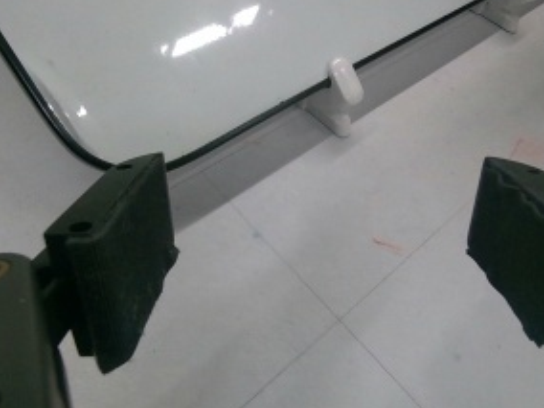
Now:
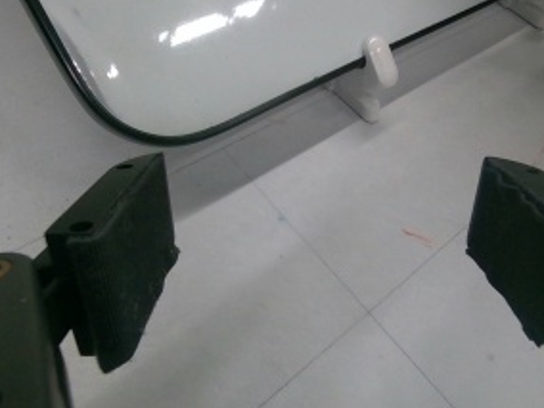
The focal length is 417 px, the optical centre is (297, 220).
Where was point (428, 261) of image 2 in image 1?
[397, 268]
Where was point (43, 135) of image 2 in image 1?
[34, 169]
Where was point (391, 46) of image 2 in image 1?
[355, 66]
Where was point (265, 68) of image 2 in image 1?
[231, 96]
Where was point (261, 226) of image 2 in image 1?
[237, 244]
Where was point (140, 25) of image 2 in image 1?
[110, 69]
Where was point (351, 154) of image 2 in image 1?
[323, 169]
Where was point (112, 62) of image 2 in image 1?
[81, 105]
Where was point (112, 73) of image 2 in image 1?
[81, 113]
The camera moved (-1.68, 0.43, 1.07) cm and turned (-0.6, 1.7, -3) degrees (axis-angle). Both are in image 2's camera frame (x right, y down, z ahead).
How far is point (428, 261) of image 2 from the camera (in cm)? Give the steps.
In image 1: (397, 268)
Lens distortion: small
With the camera's turn undone = (397, 268) rotated by (0.6, -1.7, 3) degrees = (381, 268)
Shift in x = 381 - 428 = -47 px
Pixels from centre = 381 - 297 = 84 px
Depth = (focal length × move right - pixels from centre × move ahead) / shift = (417 × (-1.68) - 84 × 1.07) / (-47) = (-700.56 - 89.88) / (-47) = -790.44 / (-47) = 16.8 cm
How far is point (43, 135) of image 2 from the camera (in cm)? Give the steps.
In image 1: (34, 169)
Lens distortion: small
With the camera's turn undone = (34, 169) rotated by (0.6, -1.7, 3) degrees = (19, 149)
Shift in x = 19 - 43 = -24 px
Pixels from centre = 19 - 297 = -278 px
Depth = (focal length × move right - pixels from centre × move ahead) / shift = (417 × (-1.68) - (-278) × 1.07) / (-24) = (-700.56 - (-297.46)) / (-24) = -403.1 / (-24) = 16.8 cm
